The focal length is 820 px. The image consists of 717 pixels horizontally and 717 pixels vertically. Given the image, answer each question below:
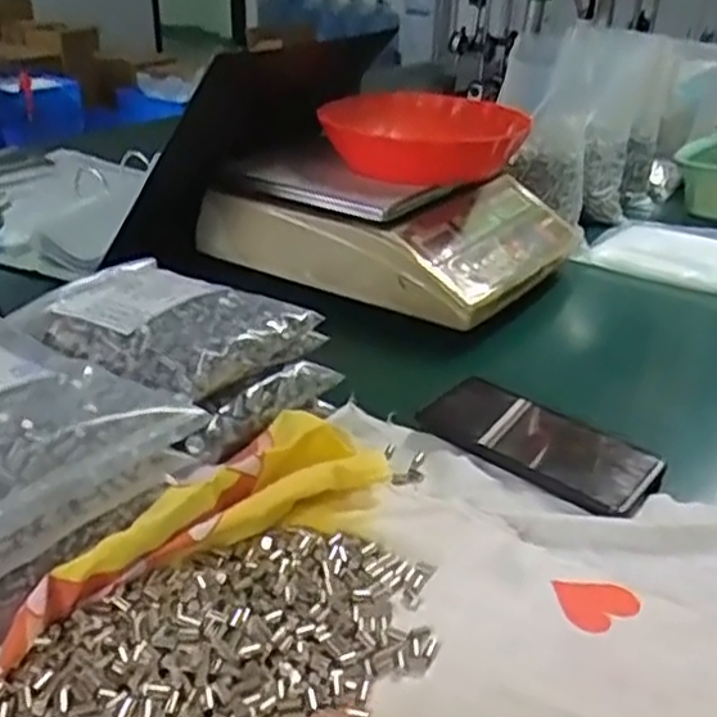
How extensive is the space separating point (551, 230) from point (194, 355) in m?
0.499

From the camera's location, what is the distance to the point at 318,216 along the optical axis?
30.06 inches

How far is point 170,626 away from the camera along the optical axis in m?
0.396

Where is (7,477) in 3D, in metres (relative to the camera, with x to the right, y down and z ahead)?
(-0.160, 0.054, 0.377)

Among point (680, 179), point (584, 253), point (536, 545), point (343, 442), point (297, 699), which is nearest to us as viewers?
point (297, 699)

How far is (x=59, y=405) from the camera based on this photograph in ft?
1.373

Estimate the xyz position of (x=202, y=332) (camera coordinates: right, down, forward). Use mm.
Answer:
(-97, -16, 515)

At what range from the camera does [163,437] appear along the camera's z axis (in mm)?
431

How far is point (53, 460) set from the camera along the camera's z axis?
0.395 m

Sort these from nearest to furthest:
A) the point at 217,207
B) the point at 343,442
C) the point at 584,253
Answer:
the point at 343,442
the point at 217,207
the point at 584,253

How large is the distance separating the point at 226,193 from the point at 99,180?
0.643 ft

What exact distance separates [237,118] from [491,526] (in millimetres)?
475

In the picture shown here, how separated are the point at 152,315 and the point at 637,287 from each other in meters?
0.577

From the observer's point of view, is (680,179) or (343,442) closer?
(343,442)

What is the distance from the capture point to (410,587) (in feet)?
1.485

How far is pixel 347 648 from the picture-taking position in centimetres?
40.6

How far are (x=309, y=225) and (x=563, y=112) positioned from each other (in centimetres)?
42.7

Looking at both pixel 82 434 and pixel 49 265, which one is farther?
pixel 49 265

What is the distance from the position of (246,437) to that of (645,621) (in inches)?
10.19

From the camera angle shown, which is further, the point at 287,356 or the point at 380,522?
the point at 287,356

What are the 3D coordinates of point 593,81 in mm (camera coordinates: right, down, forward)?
(287, -338, 1009)

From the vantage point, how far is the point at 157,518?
43.5 centimetres

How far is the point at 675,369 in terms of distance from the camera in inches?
35.02
